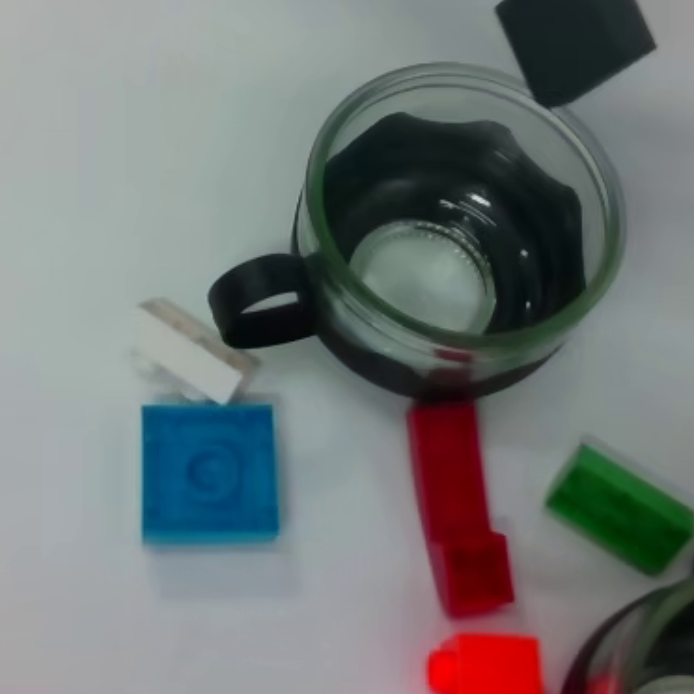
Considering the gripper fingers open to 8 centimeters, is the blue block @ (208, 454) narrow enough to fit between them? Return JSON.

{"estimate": true}

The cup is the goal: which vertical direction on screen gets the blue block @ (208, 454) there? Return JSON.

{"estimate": "up"}

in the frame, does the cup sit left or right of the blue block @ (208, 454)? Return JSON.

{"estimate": "right"}

